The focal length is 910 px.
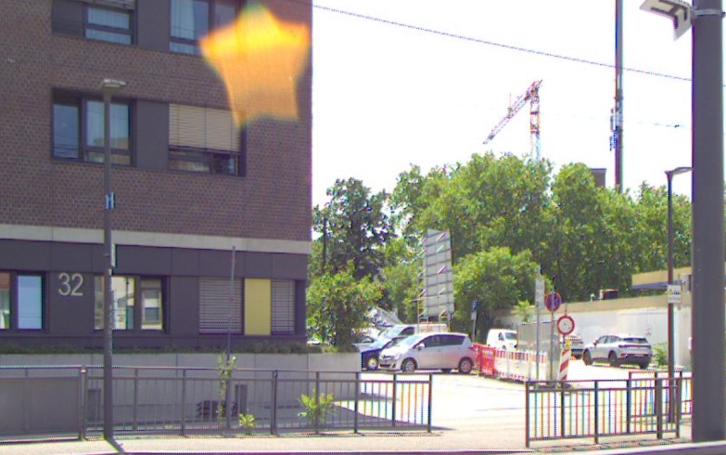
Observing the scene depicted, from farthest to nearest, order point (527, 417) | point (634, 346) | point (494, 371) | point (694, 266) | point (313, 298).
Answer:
point (634, 346) > point (494, 371) > point (313, 298) > point (527, 417) > point (694, 266)

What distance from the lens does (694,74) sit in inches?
121

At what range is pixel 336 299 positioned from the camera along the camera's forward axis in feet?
82.7

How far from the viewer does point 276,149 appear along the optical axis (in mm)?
24507

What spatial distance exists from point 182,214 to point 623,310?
32.6 meters

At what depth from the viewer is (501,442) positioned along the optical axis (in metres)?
12.8

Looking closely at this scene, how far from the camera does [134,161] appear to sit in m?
22.6

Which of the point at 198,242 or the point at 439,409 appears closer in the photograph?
the point at 439,409

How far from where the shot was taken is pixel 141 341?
21356 mm

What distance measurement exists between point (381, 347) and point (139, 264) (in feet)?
49.5

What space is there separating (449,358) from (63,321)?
18.4 metres

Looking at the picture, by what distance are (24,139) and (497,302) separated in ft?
181

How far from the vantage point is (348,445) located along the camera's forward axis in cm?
1159

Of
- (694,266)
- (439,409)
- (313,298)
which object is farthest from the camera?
(313,298)

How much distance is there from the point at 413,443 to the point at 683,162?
9.52 m

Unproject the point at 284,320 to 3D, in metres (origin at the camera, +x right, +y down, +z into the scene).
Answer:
(-2.13, 2.42, 24.42)

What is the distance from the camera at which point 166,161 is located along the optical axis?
76.7 ft

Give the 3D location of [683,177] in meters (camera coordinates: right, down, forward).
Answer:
(1.04, -0.15, 3.03)

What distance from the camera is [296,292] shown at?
80.8 feet

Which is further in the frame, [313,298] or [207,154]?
[313,298]

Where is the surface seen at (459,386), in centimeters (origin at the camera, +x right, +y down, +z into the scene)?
(271, 429, 2543)

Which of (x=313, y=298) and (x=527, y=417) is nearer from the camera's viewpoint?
(x=527, y=417)

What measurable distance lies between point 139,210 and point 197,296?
255cm
